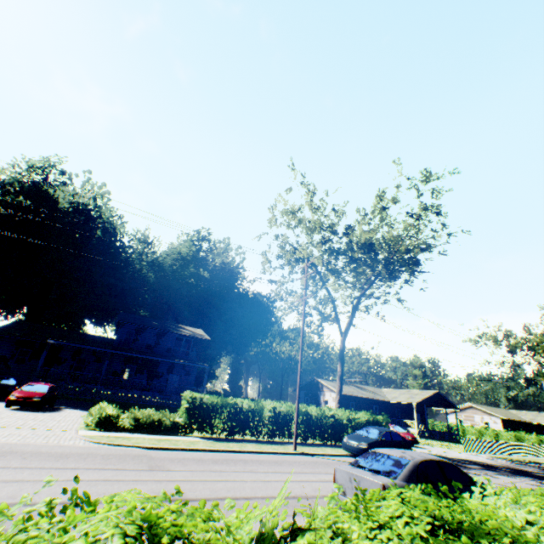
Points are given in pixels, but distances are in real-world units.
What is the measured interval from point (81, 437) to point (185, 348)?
28.8 meters

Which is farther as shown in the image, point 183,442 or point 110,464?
point 183,442

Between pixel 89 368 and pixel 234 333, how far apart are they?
40.4m

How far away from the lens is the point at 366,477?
609 centimetres

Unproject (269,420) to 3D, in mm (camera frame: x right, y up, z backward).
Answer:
(-198, -9850, -18062)

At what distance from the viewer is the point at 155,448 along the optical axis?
11.6 metres

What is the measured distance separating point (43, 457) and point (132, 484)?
3.61 meters

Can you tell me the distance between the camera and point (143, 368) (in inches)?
1259

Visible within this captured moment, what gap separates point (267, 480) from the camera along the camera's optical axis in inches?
359

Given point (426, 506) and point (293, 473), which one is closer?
point (426, 506)

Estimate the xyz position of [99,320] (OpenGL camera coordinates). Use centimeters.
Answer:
(-2990, -834, -4725)

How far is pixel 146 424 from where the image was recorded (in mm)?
14656

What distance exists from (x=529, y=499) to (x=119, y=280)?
46.8 meters

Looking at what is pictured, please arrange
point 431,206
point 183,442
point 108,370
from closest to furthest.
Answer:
point 183,442, point 431,206, point 108,370

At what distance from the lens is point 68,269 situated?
43875 mm

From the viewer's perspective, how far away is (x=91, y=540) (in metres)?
1.29

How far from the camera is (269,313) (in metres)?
55.8

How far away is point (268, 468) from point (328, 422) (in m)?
11.2

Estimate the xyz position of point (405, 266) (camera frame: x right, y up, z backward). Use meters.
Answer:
(13.24, 0.55, -27.06)

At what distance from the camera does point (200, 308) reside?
5372 centimetres

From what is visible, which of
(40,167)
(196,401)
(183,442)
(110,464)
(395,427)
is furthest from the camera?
(40,167)

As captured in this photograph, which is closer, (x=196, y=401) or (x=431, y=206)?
(x=196, y=401)

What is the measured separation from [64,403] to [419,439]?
40.7 m
